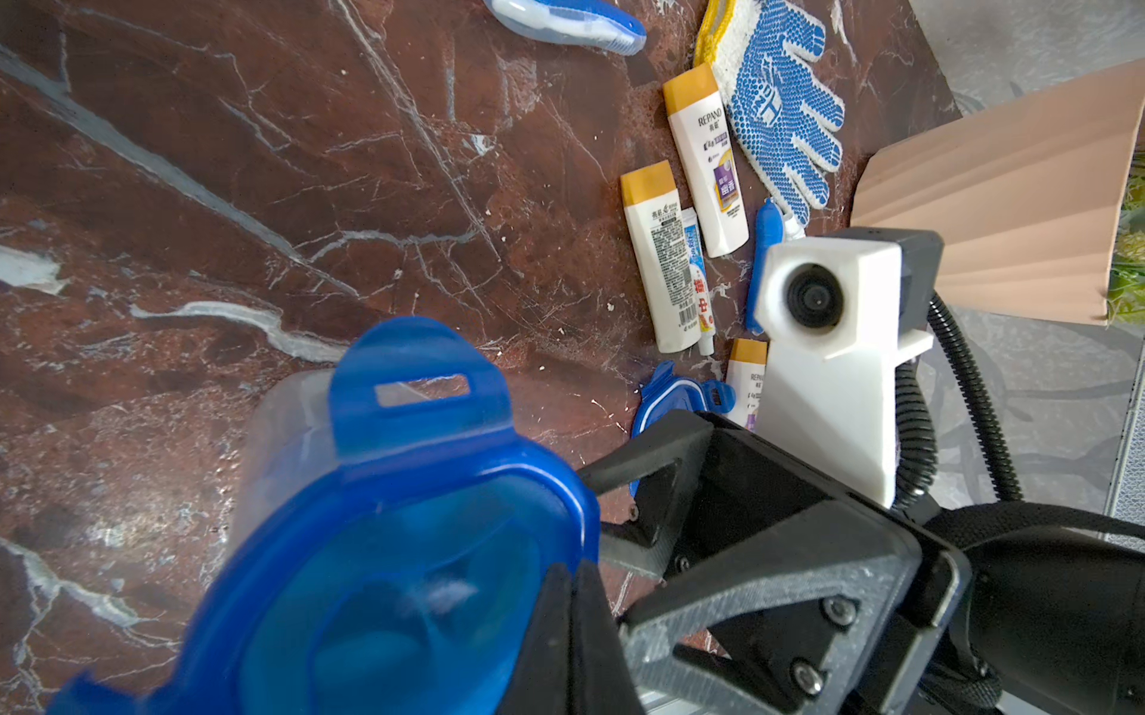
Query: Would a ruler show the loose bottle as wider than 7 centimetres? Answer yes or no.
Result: No.
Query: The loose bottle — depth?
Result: 27.7 centimetres.
